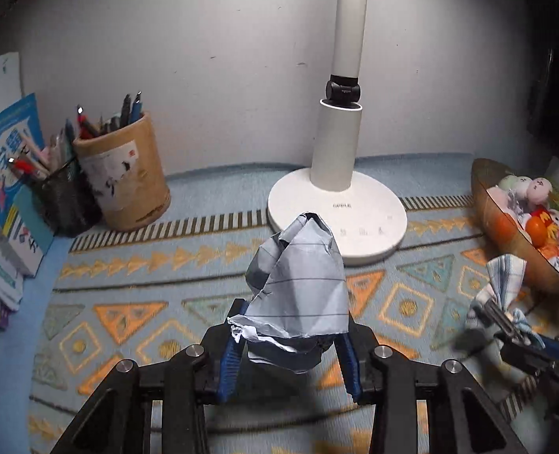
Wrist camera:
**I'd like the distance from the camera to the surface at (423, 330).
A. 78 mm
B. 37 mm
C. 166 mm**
C.

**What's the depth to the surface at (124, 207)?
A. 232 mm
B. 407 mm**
A.

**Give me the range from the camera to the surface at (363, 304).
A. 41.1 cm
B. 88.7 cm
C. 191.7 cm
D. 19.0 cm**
D.

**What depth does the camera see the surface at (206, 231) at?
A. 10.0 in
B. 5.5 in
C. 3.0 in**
A.

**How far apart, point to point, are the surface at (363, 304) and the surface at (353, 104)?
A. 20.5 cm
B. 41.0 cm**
A.

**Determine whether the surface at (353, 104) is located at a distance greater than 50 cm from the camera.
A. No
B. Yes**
A.

